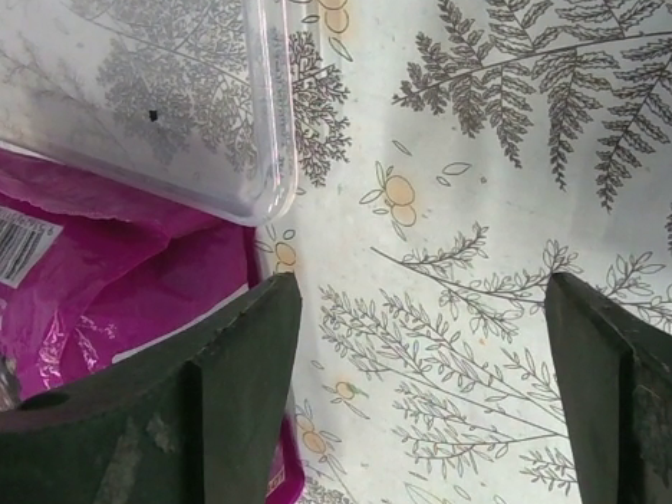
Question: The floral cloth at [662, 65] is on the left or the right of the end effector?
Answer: Right, that's it.

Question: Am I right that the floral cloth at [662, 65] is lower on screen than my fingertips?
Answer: No.

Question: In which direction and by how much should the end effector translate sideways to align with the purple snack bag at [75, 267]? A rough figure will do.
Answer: About 11 centimeters left, I think.

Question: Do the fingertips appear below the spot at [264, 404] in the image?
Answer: No.

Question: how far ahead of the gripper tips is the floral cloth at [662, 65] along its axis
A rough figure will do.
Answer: 3 centimeters along the approach axis.

